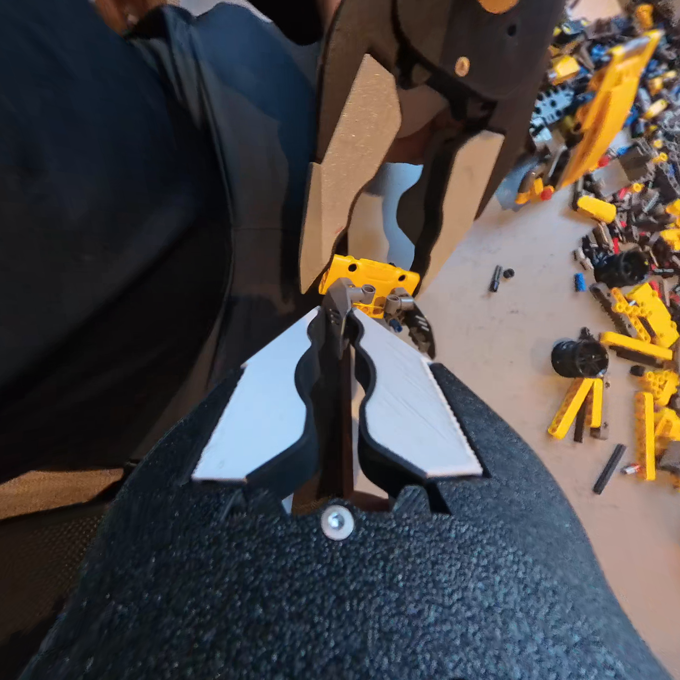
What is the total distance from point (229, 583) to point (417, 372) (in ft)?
0.232

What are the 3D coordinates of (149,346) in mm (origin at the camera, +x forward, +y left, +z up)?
(199, 133, -5)

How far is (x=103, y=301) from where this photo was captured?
15.2cm

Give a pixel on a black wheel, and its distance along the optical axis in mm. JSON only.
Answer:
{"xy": [579, 357], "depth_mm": 215}

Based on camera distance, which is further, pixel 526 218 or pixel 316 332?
pixel 526 218

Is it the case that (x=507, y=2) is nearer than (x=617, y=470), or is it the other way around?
(x=507, y=2)

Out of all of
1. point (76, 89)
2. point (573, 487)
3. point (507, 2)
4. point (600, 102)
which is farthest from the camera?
point (573, 487)

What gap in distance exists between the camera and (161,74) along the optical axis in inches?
10.70

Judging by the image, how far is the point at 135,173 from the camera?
16.0cm

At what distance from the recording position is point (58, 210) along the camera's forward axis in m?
0.131

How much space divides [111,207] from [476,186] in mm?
191

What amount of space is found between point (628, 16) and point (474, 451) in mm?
464

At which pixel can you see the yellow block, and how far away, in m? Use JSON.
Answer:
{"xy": [369, 274], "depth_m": 0.155}

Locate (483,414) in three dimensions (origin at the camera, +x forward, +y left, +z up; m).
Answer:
(0.079, -0.040, -0.021)

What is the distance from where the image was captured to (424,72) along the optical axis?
0.116 metres

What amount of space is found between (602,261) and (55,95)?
0.373m

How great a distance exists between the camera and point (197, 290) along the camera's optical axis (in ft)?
0.732

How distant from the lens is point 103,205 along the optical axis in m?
0.147

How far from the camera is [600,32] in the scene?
0.264 m
